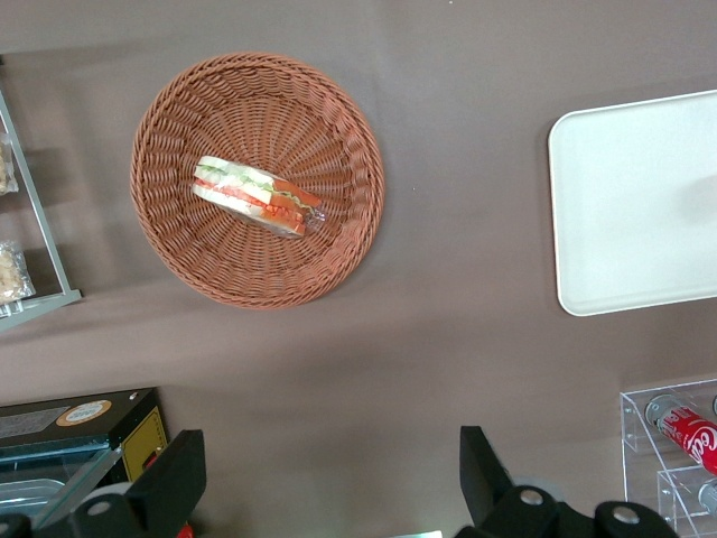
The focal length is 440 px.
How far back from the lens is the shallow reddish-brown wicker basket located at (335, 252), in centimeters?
Somewhere near 55.4 centimeters.
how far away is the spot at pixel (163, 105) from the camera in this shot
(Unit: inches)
The depth is 19.4 inches.
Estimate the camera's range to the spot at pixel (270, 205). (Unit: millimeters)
It's roughly 510 millimeters from the lens.
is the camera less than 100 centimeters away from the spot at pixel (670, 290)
Yes.
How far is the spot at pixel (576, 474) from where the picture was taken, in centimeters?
Its depth is about 65.2 centimeters.
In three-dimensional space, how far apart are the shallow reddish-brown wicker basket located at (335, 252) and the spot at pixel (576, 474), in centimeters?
Just about 49.6 centimeters.
